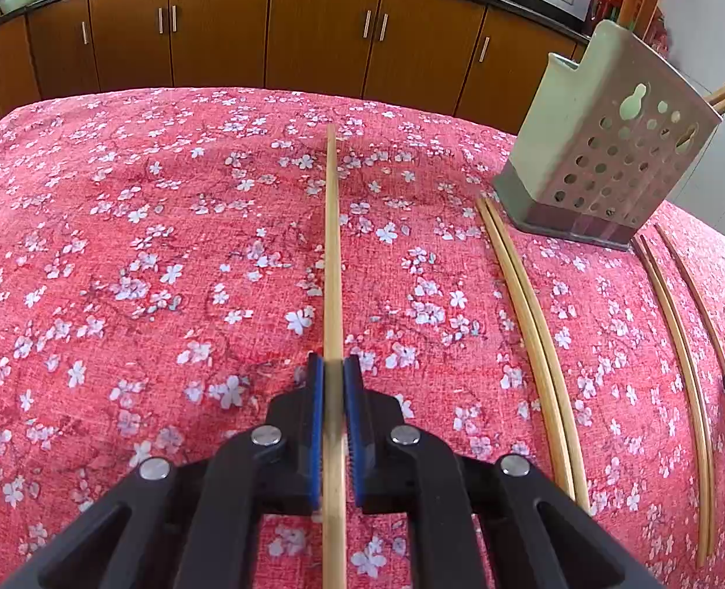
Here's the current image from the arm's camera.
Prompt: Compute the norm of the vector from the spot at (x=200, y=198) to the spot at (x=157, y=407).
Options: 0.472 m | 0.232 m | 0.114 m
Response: 0.114 m

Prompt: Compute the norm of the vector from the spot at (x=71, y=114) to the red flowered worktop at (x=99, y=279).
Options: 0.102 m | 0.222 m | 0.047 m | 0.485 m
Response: 0.222 m

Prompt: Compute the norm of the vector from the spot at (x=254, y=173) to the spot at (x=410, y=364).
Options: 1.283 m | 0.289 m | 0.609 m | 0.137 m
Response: 0.137 m

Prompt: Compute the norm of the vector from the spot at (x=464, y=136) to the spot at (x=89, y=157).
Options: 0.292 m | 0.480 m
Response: 0.292 m

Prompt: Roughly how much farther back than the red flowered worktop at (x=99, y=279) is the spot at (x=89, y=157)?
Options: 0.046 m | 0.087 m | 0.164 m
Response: 0.046 m

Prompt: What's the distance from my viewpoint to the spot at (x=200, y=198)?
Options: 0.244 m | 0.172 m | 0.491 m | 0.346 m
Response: 0.172 m

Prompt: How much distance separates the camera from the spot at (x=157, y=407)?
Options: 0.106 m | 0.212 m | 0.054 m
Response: 0.106 m

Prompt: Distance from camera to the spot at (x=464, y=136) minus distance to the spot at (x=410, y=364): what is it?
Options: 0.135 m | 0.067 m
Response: 0.135 m

